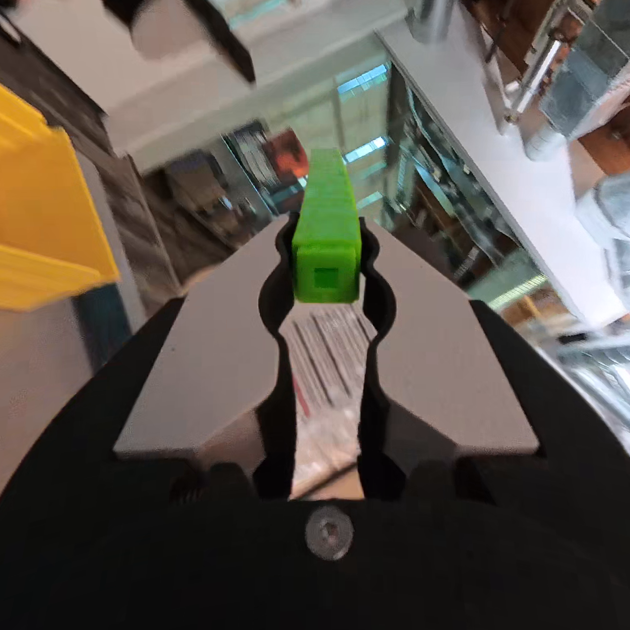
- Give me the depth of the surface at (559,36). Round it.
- Approximately 1.9 m
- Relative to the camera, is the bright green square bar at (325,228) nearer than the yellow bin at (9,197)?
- Yes
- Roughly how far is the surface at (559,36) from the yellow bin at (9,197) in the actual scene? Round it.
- Approximately 2.6 m
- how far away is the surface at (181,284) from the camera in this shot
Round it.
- Approximately 3.3 m
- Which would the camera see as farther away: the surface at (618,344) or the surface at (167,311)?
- The surface at (618,344)
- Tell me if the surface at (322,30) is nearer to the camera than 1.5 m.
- No
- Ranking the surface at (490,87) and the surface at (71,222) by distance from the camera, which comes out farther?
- The surface at (490,87)
